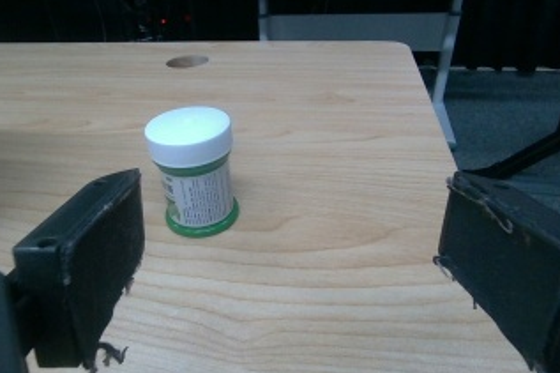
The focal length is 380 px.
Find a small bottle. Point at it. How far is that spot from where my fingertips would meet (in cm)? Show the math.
Where the fingertips would meet: pixel (283, 204), depth ≈ 11.2 cm
Small bottle: pixel (188, 133), depth ≈ 17.0 cm
Forward = object depth − fingertip depth = 17.0 − 11.2 = 5.8 cm
Right of the fingertips ≈ -3.8 cm
Down from the fingertips ≈ -2.7 cm
Total distance = √(forward² + right² + down²) = √(5.8² + (-3.8)² + (-2.7)²) = 7.4 cm
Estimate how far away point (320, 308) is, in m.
0.15
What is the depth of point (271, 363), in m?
0.14
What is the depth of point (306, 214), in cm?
20.3
